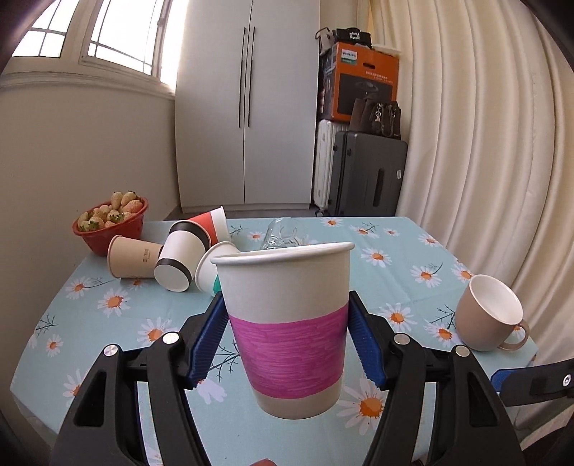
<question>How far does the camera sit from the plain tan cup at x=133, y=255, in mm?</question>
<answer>270</answer>
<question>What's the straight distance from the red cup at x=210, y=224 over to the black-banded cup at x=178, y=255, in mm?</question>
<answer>94</answer>
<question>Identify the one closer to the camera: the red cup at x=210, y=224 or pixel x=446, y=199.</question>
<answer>red cup at x=210, y=224</answer>
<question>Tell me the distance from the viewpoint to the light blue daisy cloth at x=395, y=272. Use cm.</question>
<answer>34.9</answer>
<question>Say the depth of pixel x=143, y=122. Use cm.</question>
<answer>89.2</answer>
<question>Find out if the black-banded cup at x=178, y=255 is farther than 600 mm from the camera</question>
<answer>No</answer>
